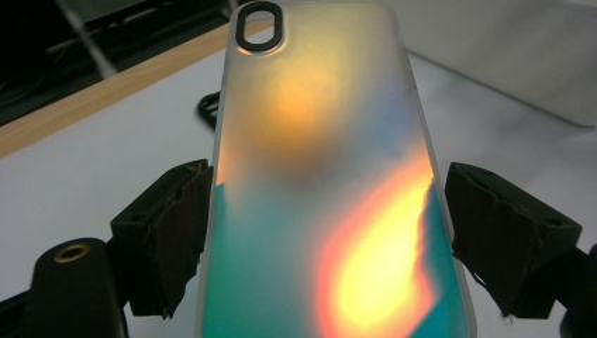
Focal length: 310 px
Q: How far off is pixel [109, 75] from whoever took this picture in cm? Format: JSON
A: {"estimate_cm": 147.1}
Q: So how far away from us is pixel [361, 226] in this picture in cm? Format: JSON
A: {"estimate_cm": 8.1}
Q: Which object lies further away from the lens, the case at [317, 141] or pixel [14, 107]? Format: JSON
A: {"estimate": "pixel [14, 107]"}
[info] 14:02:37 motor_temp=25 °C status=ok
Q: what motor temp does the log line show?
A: 25 °C
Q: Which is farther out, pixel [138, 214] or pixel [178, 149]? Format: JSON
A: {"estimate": "pixel [178, 149]"}
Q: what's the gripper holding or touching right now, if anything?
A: it seems to be holding an iridescent phone case between its black fingers.
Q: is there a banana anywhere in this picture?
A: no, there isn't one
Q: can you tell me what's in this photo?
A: a shiny, multicolored phone case with a dark-rimmed camera cutout sits between two black gripper fingers above a pale surface.
